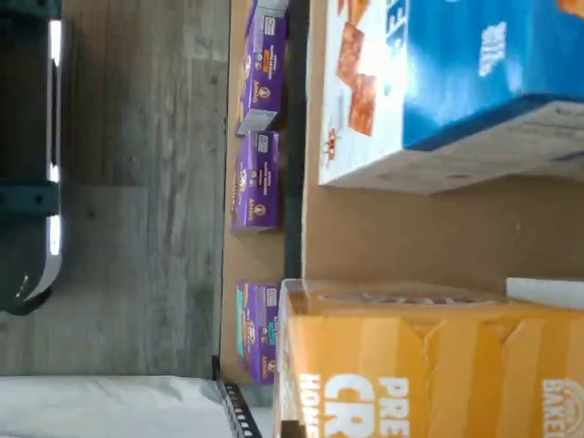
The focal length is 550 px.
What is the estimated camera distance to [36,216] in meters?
0.67

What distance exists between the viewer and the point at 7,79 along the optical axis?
0.67m

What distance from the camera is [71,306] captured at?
0.98 m

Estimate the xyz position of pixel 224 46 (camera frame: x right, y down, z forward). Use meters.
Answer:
(-0.144, -0.350, 1.063)

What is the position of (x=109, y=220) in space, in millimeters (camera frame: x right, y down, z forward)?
(-346, -16, 1003)

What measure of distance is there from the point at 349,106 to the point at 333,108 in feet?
0.10

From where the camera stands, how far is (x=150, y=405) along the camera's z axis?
0.94 meters

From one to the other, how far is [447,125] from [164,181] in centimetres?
90.2

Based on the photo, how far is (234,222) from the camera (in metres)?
0.90

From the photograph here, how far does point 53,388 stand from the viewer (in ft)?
3.05

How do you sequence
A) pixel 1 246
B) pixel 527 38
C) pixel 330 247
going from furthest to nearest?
1. pixel 1 246
2. pixel 330 247
3. pixel 527 38

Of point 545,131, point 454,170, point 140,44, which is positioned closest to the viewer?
point 545,131

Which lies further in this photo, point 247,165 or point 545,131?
point 247,165

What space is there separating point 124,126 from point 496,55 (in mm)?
953

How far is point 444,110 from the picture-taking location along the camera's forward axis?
0.18 meters

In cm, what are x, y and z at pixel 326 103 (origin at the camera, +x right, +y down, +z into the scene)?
(1.6, -7.6, 33.3)

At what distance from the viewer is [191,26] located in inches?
41.39

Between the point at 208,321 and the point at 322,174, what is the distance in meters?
0.75

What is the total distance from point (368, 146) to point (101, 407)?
2.769 ft

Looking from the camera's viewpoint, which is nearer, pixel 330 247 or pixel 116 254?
pixel 330 247

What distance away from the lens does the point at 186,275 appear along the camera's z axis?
40.49 inches

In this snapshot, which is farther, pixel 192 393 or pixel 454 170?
pixel 192 393

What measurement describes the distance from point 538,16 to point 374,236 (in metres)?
0.22
